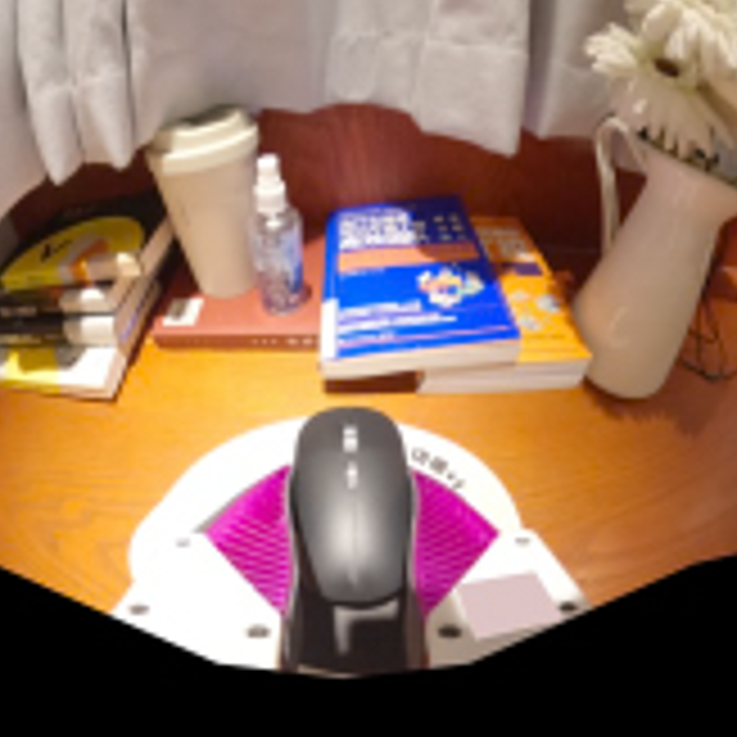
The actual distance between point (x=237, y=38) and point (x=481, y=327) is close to 28 centimetres.
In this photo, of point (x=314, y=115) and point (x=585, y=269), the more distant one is point (x=585, y=269).
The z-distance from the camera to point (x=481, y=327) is 28 centimetres.
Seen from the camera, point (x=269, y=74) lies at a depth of 24 centimetres.
